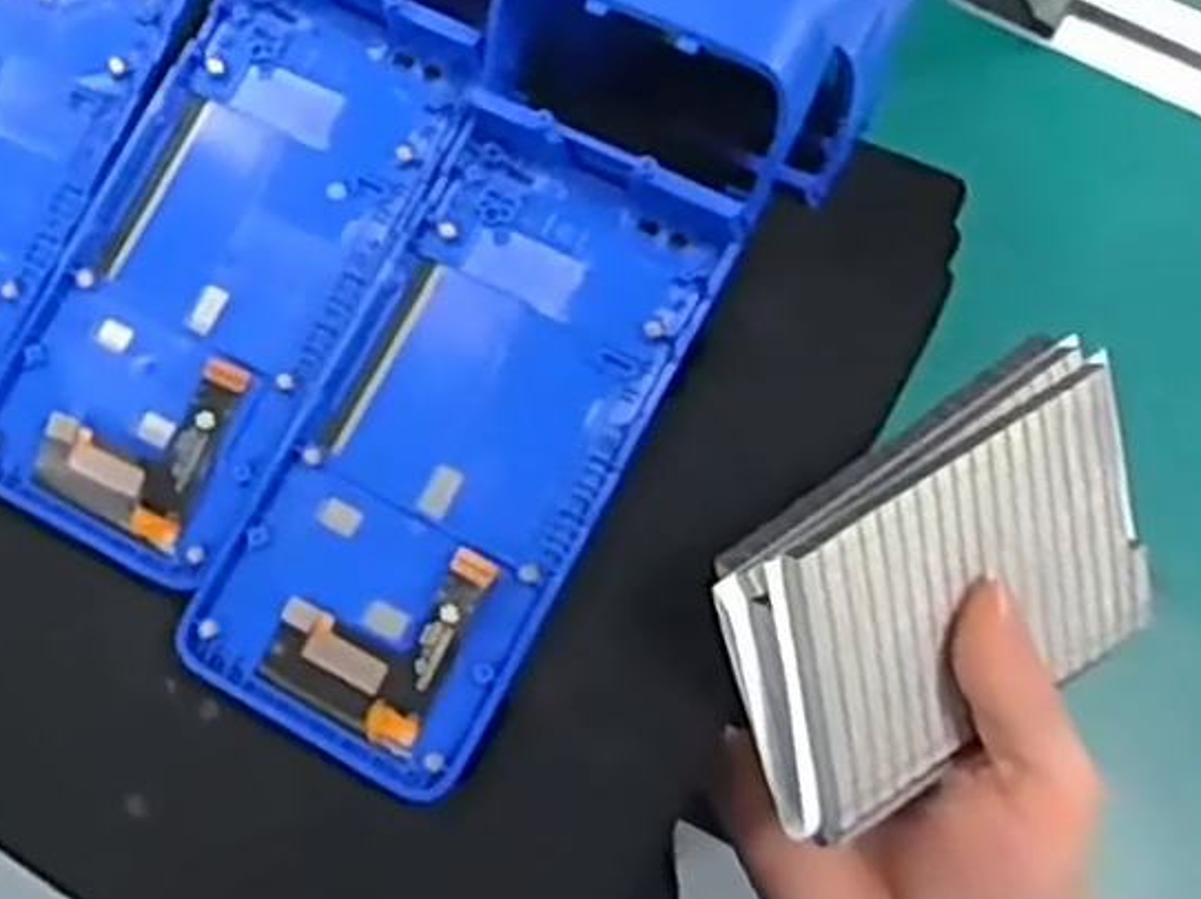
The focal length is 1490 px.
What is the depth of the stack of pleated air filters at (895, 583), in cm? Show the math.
Edge pixels: (747, 731), (1126, 463)
Real size: about 11.3 cm
Size in the image = sqrt((1126 - 747)^2 + (731 - 463)^2) = 464 px
Depth = focal length * real size / size in the image = 1490 * 11.3 / 464 = 36.3 cm
